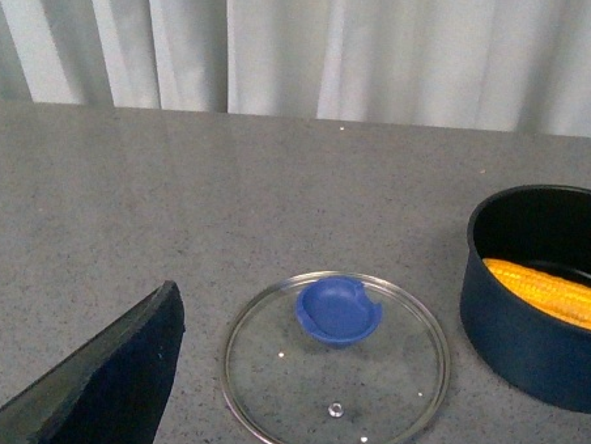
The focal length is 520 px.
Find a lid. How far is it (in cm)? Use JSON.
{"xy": [323, 398], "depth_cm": 35.8}
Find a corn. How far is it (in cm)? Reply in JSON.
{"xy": [570, 303], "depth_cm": 38.1}
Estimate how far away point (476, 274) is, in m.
0.37
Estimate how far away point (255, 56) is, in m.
0.70
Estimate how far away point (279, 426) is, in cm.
33.9
